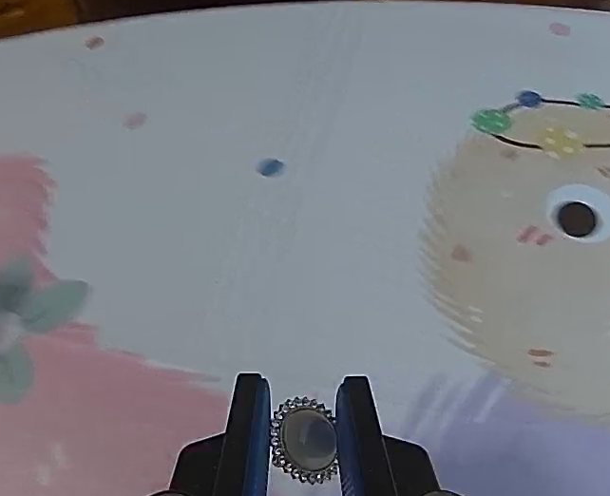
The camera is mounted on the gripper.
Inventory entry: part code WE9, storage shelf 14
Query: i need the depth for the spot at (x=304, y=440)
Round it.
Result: 5 in.
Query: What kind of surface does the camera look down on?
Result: It looks down on a pale surface with a printed or painted cartoon design in pink, beige and purple.
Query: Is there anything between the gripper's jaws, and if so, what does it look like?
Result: Yes, there is a small round item with a grey centre and a beaded, silvery rim between the jaws.
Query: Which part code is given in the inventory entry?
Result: The part code given is WE9.
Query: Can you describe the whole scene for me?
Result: A dark two-jaw gripper reaches in from the bottom of the view, over a pale surface decorated with pink and purple patches, small coloured dots and green leaf shapes. On the right is part of a fuzzy beige cartoon figure with a big round eye and a string of coloured beads on its head. A strip of something dark brown shows past the surface's edge at the top.
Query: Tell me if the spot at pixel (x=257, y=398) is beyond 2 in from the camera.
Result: Yes.
